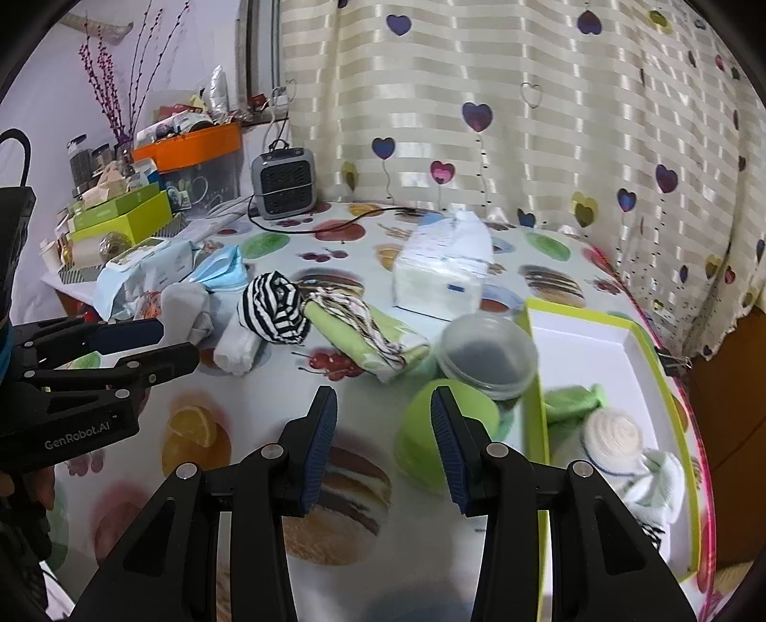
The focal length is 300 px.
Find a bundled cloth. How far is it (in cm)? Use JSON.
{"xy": [384, 346], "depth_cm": 21.7}
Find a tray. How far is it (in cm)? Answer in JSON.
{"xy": [583, 346], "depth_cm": 26.0}
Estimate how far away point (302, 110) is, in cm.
45.9
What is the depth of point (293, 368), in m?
0.242
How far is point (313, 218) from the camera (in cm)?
51.5
